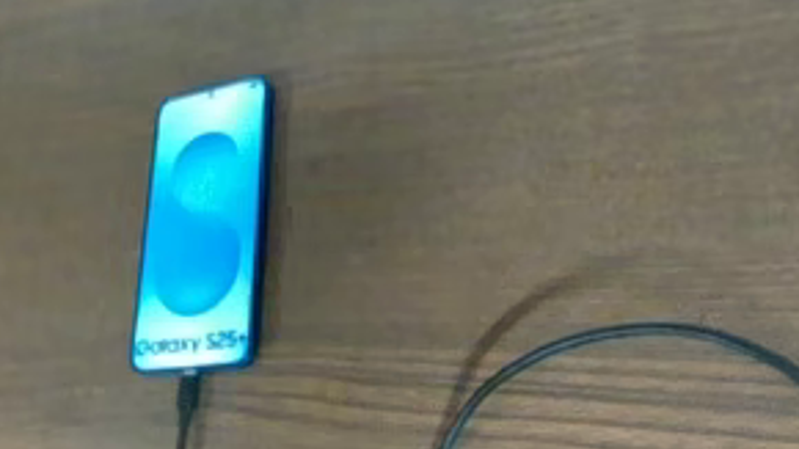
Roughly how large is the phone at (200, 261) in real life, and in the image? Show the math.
Physical size: about 15.6 cm
Edges: (191, 366), (217, 87)
Apparent size = sqrt((217 - 191)^2 + (366 - 87)^2) = 280 px
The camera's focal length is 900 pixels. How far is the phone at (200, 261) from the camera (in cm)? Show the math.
Depth = focal length * physical size / apparent size = 900 * 15.6 / 280 = 50.1 cm
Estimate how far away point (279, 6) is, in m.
0.515
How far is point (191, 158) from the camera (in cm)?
49.3
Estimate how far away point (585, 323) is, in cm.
37.2
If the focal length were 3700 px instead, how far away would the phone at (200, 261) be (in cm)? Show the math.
Depth = focal length * physical size / apparent size = 3700 * 15.6 / 280 = 206.1 cm
